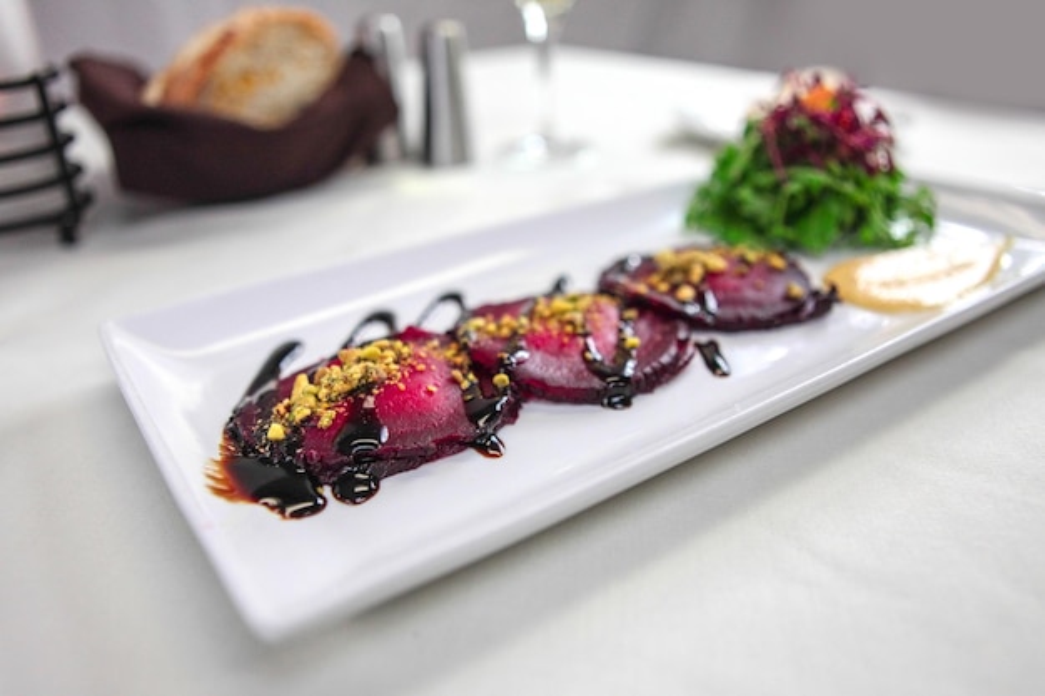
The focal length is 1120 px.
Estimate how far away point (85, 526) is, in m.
0.388
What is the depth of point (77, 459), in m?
0.416
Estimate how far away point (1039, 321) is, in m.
0.459
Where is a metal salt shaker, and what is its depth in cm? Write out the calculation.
Position in the image: (444, 94)
Edges: (443, 20), (446, 166)
Apparent size = √((446 - 443)² + (166 - 20)²) = 146 px
Real size ≈ 8.8 cm
Depth = focal length × real size / apparent size = 1120 × 8.8 / 146 = 67.5 cm
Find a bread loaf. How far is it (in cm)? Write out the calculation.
Position in the image: (252, 67)
Edges: (142, 94), (339, 47)
Apparent size = √((339 - 142)² + (94 - 47)²) = 203 px
Real size ≈ 11.3 cm
Depth = focal length × real size / apparent size = 1120 × 11.3 / 203 = 62.3 cm
